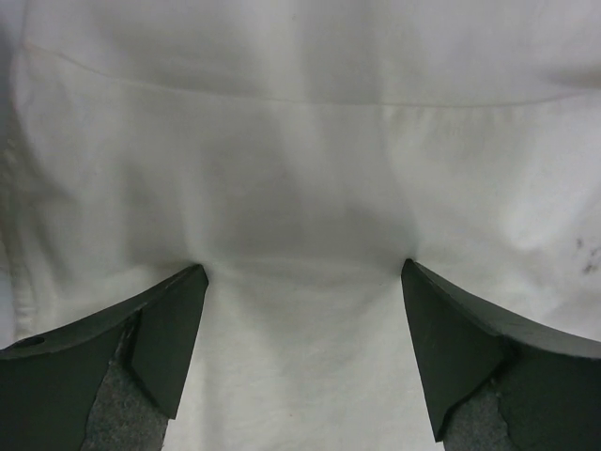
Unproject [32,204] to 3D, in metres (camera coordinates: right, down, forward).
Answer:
(-0.104, -0.009, 0.138)

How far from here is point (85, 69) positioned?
0.122 meters

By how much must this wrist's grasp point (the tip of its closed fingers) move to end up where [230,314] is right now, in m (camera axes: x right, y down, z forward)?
(-0.031, 0.020, 0.013)

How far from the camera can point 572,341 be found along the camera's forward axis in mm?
73

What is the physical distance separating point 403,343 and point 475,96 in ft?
0.366

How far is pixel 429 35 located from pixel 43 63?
0.426 ft

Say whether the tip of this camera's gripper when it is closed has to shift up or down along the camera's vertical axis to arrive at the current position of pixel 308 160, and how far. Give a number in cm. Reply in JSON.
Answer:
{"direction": "up", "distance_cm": 4.4}

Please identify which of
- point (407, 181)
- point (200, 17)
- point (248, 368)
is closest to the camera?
point (200, 17)

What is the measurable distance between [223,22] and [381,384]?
17.2cm

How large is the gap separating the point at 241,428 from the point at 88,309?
97mm

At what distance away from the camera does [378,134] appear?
13.6 cm

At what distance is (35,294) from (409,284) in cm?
15.4

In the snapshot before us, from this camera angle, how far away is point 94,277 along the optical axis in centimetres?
15.1

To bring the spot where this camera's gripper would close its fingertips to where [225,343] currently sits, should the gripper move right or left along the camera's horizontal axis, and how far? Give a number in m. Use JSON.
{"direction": "left", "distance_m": 0.035}

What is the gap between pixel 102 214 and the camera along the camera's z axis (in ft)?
0.464

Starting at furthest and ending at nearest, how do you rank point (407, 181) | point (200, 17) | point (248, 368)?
point (248, 368)
point (407, 181)
point (200, 17)

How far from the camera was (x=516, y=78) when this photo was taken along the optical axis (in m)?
0.131

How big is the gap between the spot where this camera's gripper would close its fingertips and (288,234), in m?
0.016

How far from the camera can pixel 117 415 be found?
8.2 centimetres

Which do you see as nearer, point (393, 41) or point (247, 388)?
point (393, 41)

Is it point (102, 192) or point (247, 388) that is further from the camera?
point (247, 388)

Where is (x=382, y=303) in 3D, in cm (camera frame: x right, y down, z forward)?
(3.4, 3.4, 16.4)

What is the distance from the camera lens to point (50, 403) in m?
0.062

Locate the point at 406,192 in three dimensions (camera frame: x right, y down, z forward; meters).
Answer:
(0.040, -0.014, 0.145)

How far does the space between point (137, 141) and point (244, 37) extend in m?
0.053

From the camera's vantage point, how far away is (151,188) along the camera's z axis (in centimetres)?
13.9
